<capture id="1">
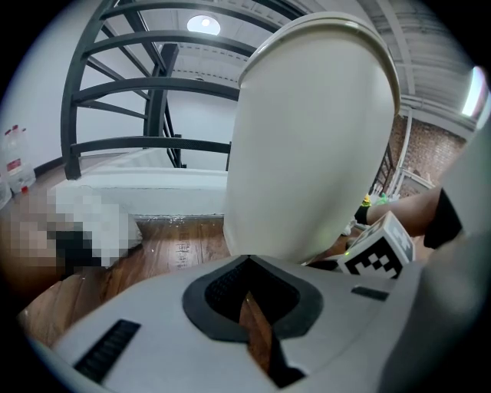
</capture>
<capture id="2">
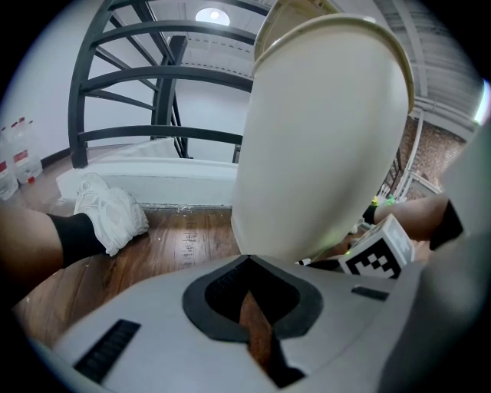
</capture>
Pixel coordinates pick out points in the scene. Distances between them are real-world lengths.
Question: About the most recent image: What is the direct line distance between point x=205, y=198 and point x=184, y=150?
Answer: They're about 2644 millimeters apart.

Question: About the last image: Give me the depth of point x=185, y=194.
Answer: 316 millimeters.

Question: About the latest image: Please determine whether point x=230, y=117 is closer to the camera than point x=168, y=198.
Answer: Nope

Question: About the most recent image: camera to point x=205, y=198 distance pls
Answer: Point x=205, y=198 sits about 339 millimeters away.

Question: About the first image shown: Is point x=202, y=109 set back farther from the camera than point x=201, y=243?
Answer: Yep

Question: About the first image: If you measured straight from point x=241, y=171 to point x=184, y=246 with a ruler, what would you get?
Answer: Roughly 215 millimeters in a straight line.

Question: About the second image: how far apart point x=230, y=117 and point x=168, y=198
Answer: They're about 3039 millimeters apart.

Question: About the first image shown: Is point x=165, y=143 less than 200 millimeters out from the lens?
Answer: Nope

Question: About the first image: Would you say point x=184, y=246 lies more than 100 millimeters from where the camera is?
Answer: Yep

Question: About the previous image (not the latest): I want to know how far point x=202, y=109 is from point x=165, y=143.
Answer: My estimate is 2971 millimeters.

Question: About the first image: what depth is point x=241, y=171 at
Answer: Roughly 182 millimeters.

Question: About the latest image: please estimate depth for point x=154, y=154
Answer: 739 millimeters, roughly.

